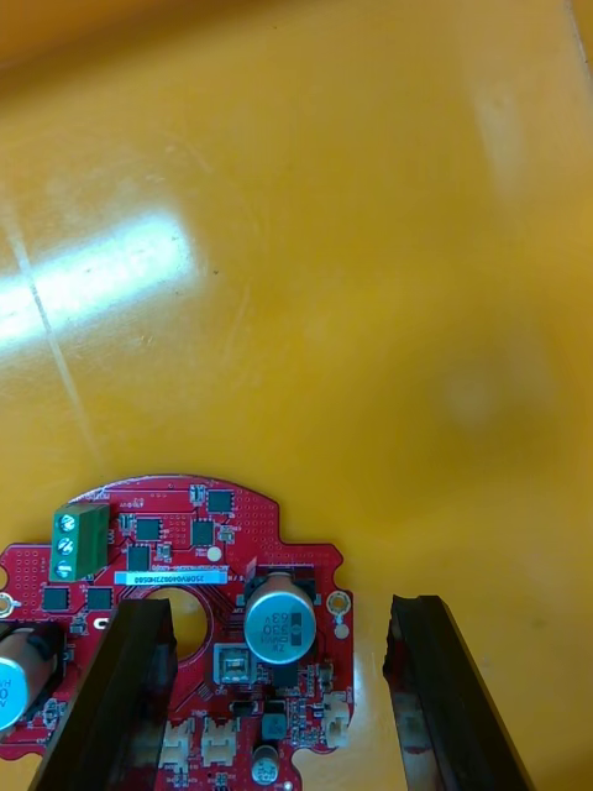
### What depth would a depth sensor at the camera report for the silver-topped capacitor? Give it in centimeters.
The distance between the camera and the silver-topped capacitor comes out to 10.6 cm.

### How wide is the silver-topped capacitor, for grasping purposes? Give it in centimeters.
A grasp on the silver-topped capacitor requires a jaw opening of about 1.5 cm.

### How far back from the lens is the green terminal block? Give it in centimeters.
The estimated depth of the green terminal block from the camera is 11.0 cm.

